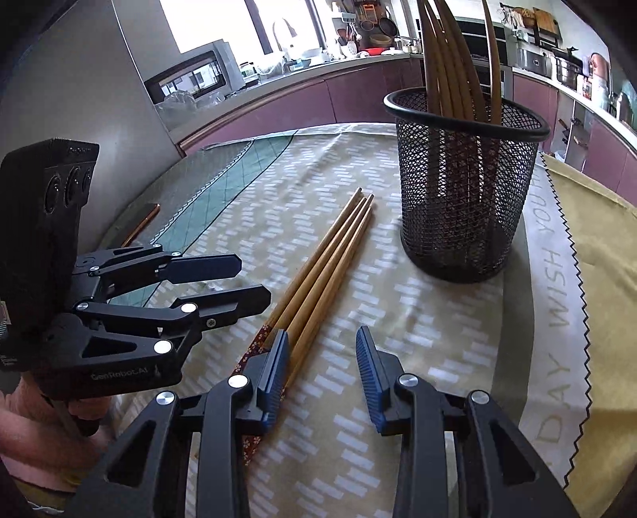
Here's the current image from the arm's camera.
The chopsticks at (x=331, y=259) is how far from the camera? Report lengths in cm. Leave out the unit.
16.3
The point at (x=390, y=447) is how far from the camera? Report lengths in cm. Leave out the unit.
9.0
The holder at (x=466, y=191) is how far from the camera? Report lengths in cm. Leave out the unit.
9.1
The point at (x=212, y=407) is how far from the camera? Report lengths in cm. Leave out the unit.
6.1
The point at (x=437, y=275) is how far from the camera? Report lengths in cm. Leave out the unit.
13.9
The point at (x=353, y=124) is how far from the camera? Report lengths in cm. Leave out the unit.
29.2
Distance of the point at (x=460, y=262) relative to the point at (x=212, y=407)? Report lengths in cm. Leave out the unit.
13.8
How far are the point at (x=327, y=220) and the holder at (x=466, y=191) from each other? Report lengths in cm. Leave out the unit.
12.2
